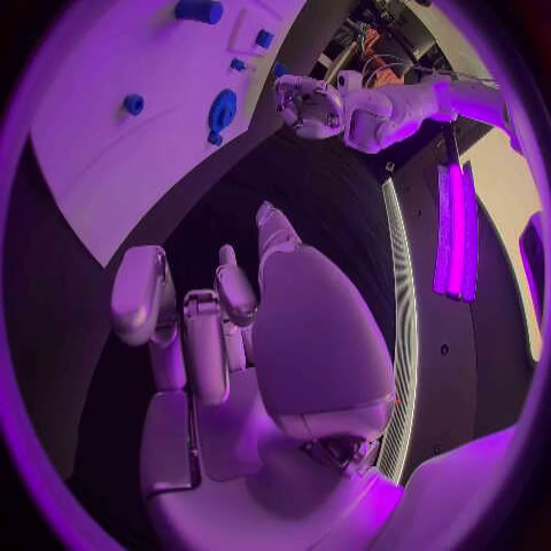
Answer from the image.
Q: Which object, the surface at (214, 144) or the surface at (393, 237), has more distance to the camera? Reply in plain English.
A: Between the surface at (214, 144) and the surface at (393, 237), the object deeper in the scene is the surface at (393, 237).
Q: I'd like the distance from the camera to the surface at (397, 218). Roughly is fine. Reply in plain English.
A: The estimated depth of the surface at (397, 218) from the camera is 6 ft.
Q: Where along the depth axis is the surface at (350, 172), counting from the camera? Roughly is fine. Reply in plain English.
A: The photo places the surface at (350, 172) at a depth of 5 ft.
